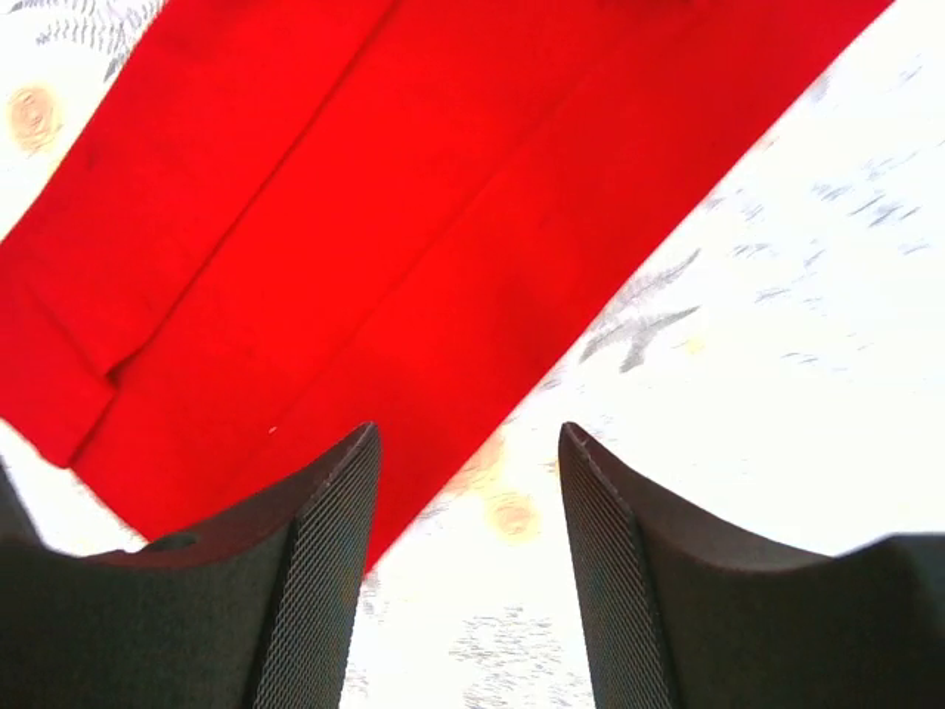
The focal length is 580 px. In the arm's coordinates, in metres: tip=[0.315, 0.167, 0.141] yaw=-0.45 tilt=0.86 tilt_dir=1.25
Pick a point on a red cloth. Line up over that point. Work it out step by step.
Red cloth: pixel (330, 214)
Spot straight below the gripper: (509, 395)
Offset right in the image ~ -0.088 m
Offset up in the image ~ 0.088 m
Image right, in the arm's axes = (cos(yaw), sin(yaw)) = (cos(-0.45), sin(-0.45)) = (0.900, -0.435)
Image up, in the arm's axes = (-sin(yaw), cos(yaw)) = (0.435, 0.900)
Move = offset right * image right + offset up * image up = -0.088 * (0.900, -0.435) + 0.088 * (0.435, 0.900) = (-0.041, 0.117) m
Target = tip + move = (0.315, 0.167) + (-0.041, 0.117) = (0.274, 0.284) m
Length of the move = sqrt((-0.041)**2 + 0.117**2) = 0.124 m
Lined up already (within 0.02 m)? 0.124 >= 0.02, so no
